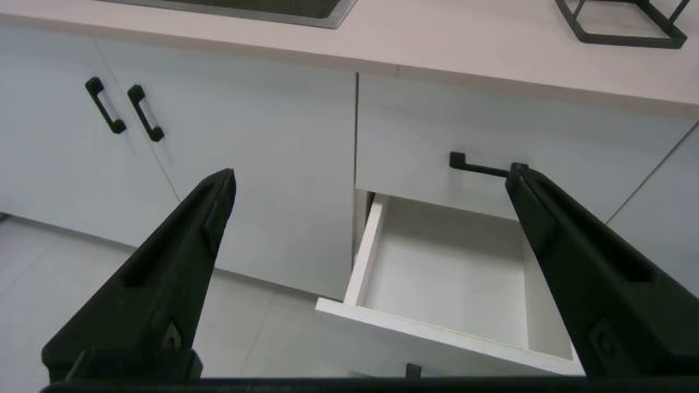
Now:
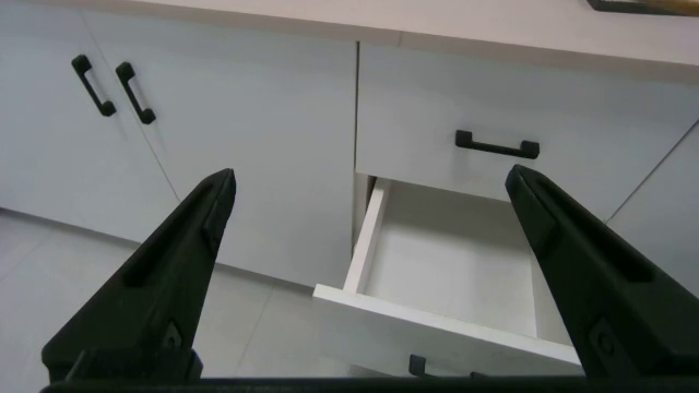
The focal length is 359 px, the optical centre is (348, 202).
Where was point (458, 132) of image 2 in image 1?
[452, 154]
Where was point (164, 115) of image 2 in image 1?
[172, 132]
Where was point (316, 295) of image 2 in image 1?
[318, 308]
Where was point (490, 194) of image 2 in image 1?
[484, 210]
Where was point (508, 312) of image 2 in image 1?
[501, 321]
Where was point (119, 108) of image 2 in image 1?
[129, 126]
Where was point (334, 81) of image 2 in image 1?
[335, 106]
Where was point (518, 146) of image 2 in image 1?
[509, 168]
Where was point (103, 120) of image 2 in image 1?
[112, 137]
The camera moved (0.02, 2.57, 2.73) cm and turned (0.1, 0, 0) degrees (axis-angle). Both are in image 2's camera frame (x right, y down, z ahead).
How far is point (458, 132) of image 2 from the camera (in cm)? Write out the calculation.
Same point in image 1: (452, 154)
Lens distortion: small
With the camera's turn undone = (452, 154) rotated by (-0.1, 0, 0) degrees = (452, 155)
Disparity in y = 155 - 132 = 23 px
Pixels from centre = 155 - 202 = -47 px
Depth = (focal length * move down - pixels from centre * move ahead) / disparity = (359 * 2.57 - (-47) * 2.73) / 23 = (922.63 - (-128.31)) / 23 = 1050.94 / 23 = 45.7 cm
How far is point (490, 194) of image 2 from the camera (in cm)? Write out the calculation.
Same point in image 1: (484, 210)
Lens distortion: small
With the camera's turn undone = (484, 210) rotated by (-0.1, 0, 0) degrees = (484, 211)
Disparity in y = 211 - 194 = 17 px
Pixels from centre = 211 - 202 = 9 px
Depth = (focal length * move down - pixels from centre * move ahead) / disparity = (359 * 2.57 - 9 * 2.73) / 17 = (922.63 - 24.57) / 17 = 898.06 / 17 = 52.8 cm
